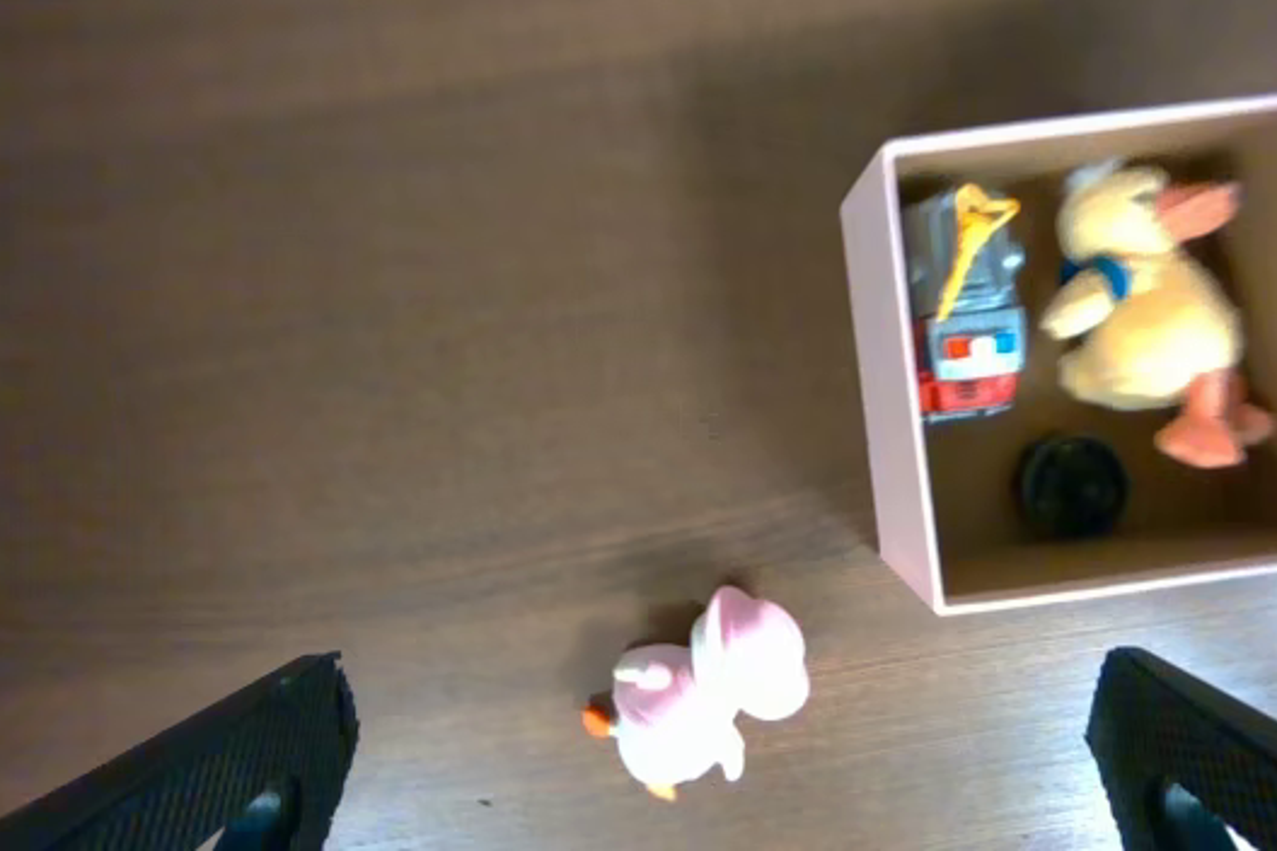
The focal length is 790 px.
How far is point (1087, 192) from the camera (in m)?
0.364
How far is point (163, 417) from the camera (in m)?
0.409
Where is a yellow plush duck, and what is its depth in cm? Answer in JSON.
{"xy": [1142, 298], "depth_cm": 35.2}
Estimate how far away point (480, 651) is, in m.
0.413
